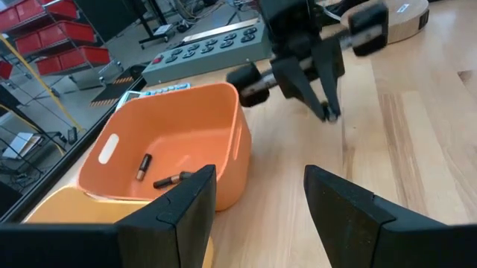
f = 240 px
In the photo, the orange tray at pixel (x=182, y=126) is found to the left of the gripper.
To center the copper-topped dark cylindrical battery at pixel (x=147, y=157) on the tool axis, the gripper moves 6.2 in to the left and 4.2 in down.
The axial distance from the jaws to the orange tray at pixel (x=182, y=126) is 11.0 in.
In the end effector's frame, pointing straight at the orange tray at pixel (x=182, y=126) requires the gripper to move down.
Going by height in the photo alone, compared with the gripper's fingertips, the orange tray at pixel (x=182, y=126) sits higher.
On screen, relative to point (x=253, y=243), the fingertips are higher.
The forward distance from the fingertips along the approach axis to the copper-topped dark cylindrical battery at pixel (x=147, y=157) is 9.9 in.
